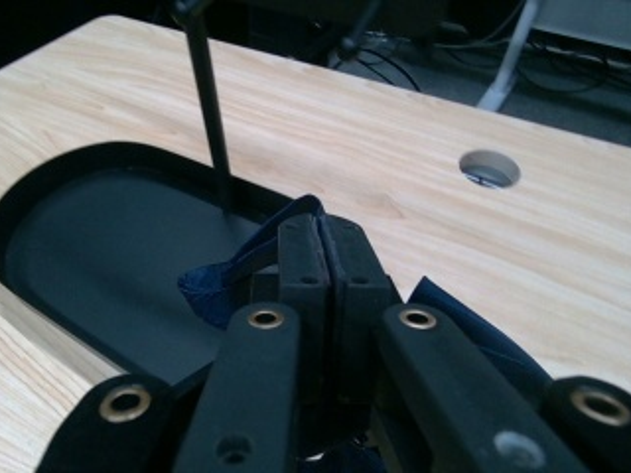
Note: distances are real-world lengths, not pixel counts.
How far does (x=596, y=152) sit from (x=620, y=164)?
0.067 ft

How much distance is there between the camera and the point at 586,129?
58.03 inches

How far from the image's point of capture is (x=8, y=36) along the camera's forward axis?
0.978 m

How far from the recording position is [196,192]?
0.346 m

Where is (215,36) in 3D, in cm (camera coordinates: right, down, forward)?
(-34.7, -69.6, 146.1)

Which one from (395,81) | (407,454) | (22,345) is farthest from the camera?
(395,81)

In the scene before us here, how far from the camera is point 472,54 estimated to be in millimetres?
1768

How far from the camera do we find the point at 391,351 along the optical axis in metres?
0.070

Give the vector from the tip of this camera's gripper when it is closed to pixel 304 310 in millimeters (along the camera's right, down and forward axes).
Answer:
(-2, 8, -31)

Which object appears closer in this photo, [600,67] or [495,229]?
[495,229]

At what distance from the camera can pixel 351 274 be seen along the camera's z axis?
8.5cm

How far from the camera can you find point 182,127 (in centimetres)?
41.1

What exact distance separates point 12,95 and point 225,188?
0.324 meters

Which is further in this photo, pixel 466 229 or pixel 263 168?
pixel 263 168

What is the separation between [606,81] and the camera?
5.444 ft

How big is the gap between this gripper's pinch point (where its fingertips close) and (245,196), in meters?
0.221

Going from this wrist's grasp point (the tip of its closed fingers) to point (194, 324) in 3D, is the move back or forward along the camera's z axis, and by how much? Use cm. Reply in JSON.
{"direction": "forward", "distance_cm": 15.9}

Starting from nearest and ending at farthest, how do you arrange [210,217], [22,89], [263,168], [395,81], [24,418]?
1. [24,418]
2. [210,217]
3. [263,168]
4. [22,89]
5. [395,81]

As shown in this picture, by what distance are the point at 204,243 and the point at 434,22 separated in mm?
1405

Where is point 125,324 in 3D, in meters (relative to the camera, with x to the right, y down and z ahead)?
(-0.125, 0.057, 0.271)

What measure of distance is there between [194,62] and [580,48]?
6.353ft

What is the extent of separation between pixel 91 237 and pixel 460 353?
0.318 m

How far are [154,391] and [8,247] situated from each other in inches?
12.86

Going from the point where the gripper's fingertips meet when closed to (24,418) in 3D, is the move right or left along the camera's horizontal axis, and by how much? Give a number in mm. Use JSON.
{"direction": "left", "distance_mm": 167}

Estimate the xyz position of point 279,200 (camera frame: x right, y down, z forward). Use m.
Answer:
(-0.027, -0.027, 0.312)

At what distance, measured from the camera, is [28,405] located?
0.237 meters
